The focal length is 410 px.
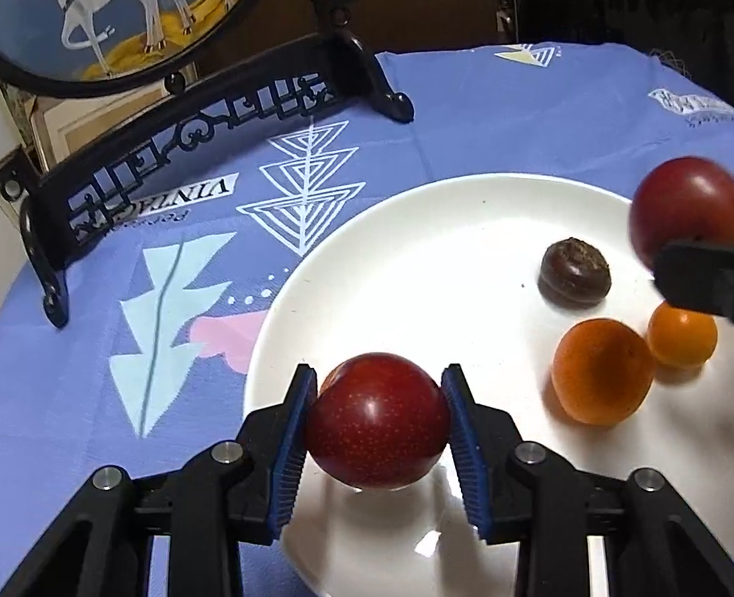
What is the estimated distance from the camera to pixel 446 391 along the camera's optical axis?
0.110 meters

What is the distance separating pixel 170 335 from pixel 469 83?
40.0 cm

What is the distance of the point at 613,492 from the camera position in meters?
0.067

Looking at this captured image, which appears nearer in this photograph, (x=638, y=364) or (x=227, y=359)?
(x=638, y=364)

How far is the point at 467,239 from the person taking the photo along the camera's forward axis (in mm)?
236

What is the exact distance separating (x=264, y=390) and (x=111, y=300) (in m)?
0.194

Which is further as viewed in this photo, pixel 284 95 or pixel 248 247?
pixel 284 95

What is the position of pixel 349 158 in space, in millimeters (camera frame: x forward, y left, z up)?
(342, 16, 122)

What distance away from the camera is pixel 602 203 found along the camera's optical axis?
21.3 cm

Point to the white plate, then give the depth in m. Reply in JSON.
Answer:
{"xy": [429, 251], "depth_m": 0.234}

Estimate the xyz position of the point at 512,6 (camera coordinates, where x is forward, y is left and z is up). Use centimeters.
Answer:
(83.0, -38.6, 77.3)

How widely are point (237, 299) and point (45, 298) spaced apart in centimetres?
18.8

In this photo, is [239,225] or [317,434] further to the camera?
[239,225]

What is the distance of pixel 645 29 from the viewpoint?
746 millimetres

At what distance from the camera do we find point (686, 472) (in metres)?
0.131

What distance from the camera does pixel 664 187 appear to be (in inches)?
3.24

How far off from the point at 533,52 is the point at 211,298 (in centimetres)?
51.5

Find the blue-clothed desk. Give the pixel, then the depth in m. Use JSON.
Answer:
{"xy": [549, 119], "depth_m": 0.335}

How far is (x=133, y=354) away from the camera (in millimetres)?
241
